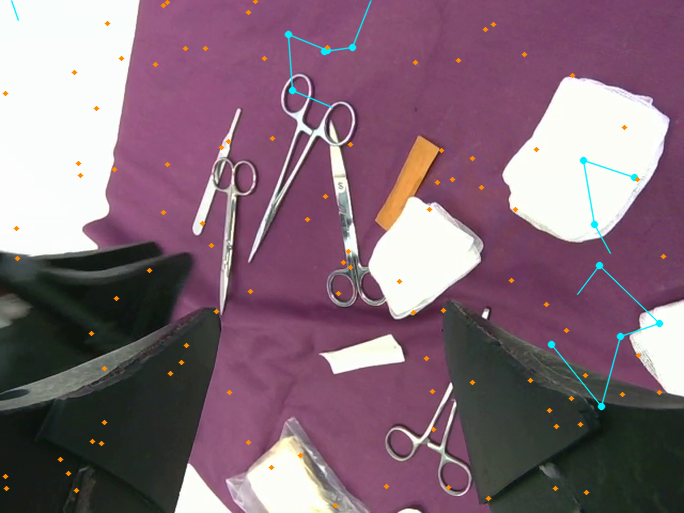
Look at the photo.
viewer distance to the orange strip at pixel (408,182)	27.5 centimetres
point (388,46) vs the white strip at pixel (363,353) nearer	Point (388,46)
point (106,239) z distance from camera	45.7 centimetres
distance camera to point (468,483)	29.0 centimetres
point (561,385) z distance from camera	7.6 centimetres
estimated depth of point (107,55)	42.2 centimetres
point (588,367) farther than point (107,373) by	15.4 centimetres
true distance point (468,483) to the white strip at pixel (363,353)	11.4 centimetres
